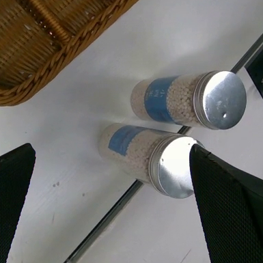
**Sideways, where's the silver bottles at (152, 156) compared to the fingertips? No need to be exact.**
My estimate is 3cm to the right.

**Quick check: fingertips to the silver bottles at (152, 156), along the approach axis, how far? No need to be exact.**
4cm in the pointing direction.

